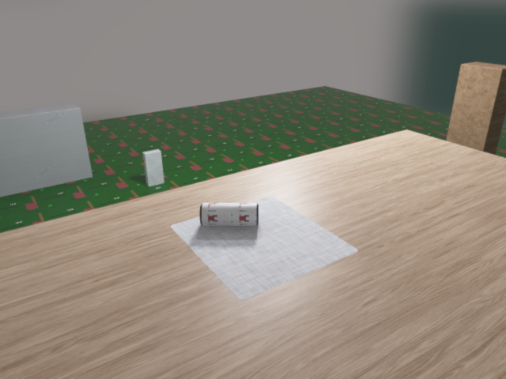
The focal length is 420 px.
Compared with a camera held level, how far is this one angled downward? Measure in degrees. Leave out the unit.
25
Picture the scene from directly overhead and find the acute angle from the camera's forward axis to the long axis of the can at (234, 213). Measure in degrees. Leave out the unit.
89
